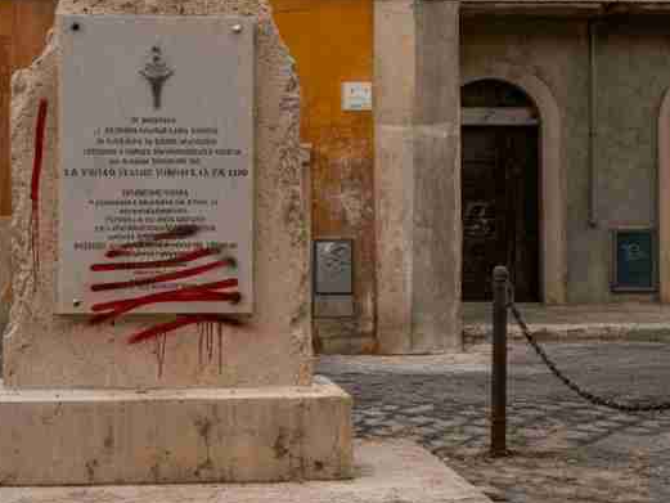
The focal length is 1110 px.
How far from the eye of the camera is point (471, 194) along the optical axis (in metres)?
16.1

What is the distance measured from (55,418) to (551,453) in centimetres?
305

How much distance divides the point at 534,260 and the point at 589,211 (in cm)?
101

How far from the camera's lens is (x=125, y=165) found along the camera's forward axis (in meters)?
4.78

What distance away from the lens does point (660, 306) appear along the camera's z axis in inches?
618

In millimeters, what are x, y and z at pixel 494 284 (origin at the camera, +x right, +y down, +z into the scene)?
(858, 182, 6240)

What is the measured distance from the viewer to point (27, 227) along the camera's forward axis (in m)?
4.73

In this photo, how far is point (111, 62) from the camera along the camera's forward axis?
4.76 m

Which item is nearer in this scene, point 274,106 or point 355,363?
point 274,106

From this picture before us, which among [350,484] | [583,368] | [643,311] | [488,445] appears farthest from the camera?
[643,311]

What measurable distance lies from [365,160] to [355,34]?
1.34 meters

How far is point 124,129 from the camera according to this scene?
479 cm

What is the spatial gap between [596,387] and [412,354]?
274 centimetres

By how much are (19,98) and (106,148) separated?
1.47 ft

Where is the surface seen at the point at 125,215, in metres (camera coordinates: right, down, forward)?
(-0.92, -0.16, 4.79)

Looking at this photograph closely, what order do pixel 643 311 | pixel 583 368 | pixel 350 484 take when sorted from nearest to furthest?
pixel 350 484 → pixel 583 368 → pixel 643 311

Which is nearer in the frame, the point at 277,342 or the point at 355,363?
the point at 277,342

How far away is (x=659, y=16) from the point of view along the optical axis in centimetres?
1594

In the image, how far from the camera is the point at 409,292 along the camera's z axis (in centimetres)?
1174

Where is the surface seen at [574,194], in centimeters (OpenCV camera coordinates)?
(328, -79, 1596)

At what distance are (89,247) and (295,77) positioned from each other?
1.24 meters

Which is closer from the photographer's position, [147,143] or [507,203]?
[147,143]

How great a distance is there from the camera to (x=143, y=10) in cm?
487
